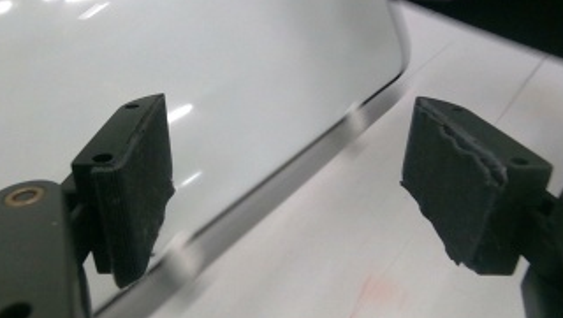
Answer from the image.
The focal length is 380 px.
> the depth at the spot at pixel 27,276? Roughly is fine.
2 inches.
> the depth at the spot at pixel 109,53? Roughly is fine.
7 inches.
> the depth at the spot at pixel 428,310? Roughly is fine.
9 inches.
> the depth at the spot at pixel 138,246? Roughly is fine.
3 inches.
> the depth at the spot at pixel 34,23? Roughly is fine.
6 inches.
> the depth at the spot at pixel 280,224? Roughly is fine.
10 inches.
